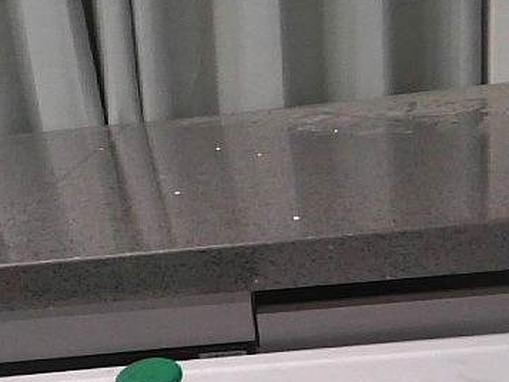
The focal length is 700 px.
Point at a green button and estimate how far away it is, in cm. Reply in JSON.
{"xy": [150, 379], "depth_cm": 39.8}
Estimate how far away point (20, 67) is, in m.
1.148
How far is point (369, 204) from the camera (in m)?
0.589
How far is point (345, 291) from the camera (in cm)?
55.9
